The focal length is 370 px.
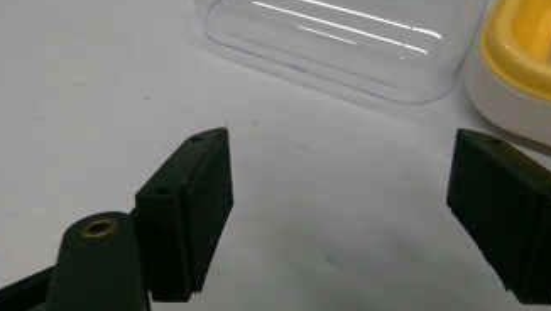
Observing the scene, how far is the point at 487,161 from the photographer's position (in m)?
0.078

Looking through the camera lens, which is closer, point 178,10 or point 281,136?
point 281,136

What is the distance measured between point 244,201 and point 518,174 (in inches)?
3.54

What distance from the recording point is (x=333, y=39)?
0.172 m

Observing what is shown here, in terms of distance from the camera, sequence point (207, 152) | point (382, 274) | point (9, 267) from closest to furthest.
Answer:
point (207, 152), point (382, 274), point (9, 267)

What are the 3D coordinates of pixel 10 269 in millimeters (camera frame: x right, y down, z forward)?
(-90, 39, 136)

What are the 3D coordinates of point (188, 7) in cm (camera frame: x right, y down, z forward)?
(-4.7, -8.1, 20.1)

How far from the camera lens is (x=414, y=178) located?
130 mm

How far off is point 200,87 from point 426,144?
3.97 inches

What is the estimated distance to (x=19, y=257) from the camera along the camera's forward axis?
5.42 inches

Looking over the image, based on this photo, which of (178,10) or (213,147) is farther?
(178,10)

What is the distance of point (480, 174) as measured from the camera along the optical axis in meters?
0.080

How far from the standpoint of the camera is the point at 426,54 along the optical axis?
16.0 cm

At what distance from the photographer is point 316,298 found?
11.4 cm

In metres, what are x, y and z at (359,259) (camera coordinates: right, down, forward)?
(0.027, 0.034, 0.118)

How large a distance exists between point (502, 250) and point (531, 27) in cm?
11.8

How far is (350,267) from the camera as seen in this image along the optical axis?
0.385 feet

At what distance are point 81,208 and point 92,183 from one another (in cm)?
1.0

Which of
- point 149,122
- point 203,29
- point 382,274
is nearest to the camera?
point 382,274

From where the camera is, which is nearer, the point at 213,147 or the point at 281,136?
the point at 213,147

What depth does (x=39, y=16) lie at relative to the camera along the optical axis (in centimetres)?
21.5

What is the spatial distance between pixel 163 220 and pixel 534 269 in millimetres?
70

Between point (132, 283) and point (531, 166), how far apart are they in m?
0.077
